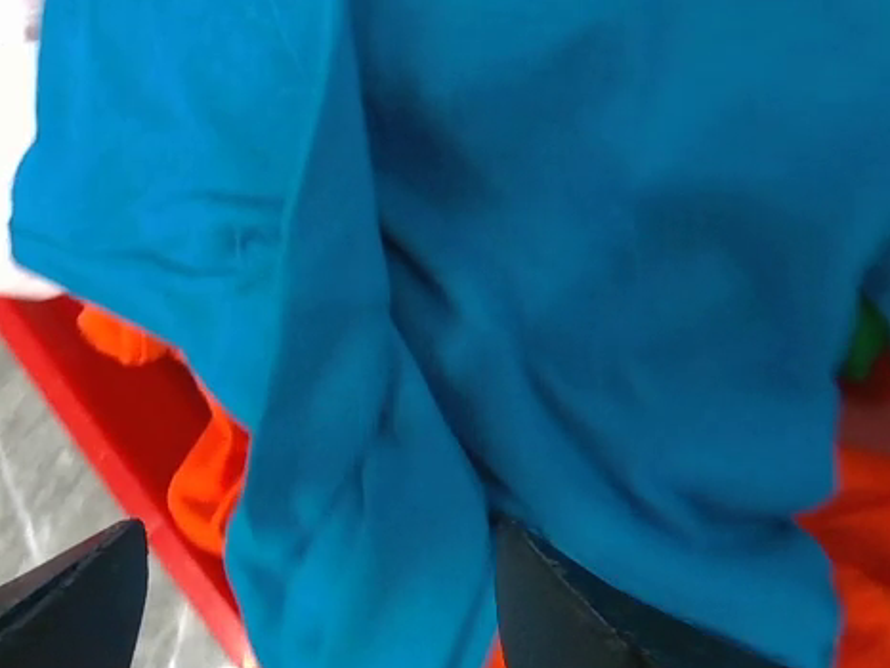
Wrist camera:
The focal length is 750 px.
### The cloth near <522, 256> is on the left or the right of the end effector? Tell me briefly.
Confirmed: right.

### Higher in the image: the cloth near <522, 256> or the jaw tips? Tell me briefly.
The cloth near <522, 256> is higher in the image.

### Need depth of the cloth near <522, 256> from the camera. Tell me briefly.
Roughly 0.170m from the viewpoint.

